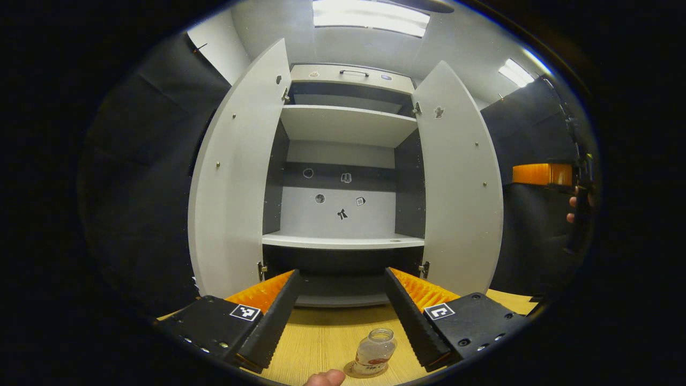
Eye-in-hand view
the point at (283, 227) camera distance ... 64.8 centimeters.
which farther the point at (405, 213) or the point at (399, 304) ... The point at (405, 213).
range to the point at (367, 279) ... 61.3 centimeters.
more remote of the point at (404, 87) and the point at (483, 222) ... The point at (404, 87).
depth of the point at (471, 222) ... 27.6 centimeters.
